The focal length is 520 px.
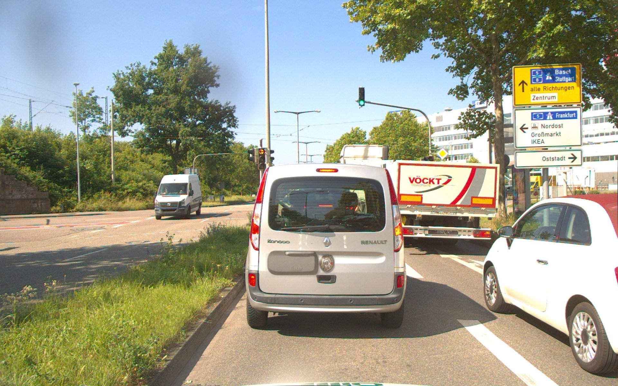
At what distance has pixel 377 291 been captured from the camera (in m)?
5.34

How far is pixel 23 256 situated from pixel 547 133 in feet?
50.1

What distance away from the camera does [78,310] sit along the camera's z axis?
5.53m

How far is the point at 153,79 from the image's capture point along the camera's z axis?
70342 millimetres

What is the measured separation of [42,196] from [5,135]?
21.2 feet

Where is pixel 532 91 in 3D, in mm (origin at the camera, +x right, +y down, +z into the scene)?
(6504, -2804, 15483)

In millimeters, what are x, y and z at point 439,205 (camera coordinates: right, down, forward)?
(3018, 353, 12468)

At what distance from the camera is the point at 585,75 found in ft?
61.7

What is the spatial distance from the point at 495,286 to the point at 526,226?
101 centimetres

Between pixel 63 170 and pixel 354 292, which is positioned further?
pixel 63 170

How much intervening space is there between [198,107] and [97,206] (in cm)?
2871

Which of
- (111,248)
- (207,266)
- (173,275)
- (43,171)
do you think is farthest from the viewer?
(43,171)

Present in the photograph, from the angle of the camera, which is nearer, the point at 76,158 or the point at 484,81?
the point at 484,81

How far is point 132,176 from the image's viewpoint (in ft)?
169

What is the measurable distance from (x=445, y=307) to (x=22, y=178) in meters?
41.8

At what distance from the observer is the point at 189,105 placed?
224 feet

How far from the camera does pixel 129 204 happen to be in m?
46.9

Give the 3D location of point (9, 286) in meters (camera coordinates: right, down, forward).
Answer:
(-5.43, 1.63, 9.26)

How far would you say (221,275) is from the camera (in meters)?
7.95

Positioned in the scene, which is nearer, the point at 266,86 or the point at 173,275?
the point at 173,275

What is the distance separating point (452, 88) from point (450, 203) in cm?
845

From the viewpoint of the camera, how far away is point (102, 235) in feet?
68.9

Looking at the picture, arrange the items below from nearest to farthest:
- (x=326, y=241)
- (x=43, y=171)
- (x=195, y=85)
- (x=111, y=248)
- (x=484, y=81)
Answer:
(x=326, y=241), (x=111, y=248), (x=484, y=81), (x=43, y=171), (x=195, y=85)
